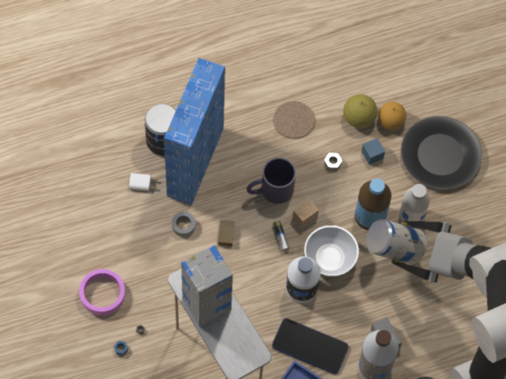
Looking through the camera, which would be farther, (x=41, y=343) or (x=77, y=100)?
(x=77, y=100)

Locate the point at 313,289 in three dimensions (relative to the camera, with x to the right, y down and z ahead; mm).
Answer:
(123, 204, 3424)

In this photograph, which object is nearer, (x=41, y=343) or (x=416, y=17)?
(x=41, y=343)

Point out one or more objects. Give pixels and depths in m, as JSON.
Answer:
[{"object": "plate", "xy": [441, 152], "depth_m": 3.627}, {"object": "can", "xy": [396, 242], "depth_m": 3.397}]

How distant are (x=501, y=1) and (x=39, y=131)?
1.080 m

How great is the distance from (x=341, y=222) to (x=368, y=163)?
0.149m

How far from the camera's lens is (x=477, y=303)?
11.450 ft

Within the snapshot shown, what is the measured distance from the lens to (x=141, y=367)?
3.413 m

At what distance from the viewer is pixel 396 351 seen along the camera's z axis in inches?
129.96

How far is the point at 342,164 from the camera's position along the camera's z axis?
3.613 metres

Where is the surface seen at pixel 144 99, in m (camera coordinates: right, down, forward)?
(-0.238, -0.196, 3.664)

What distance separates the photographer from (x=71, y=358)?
134.55 inches

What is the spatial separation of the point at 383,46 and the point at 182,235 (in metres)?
0.641

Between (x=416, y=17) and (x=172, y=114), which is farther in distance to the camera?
(x=416, y=17)

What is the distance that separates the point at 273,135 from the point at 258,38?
24.3cm

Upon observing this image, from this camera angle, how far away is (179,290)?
3.216 meters

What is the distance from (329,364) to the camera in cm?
341.8

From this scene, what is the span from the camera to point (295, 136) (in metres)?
3.633
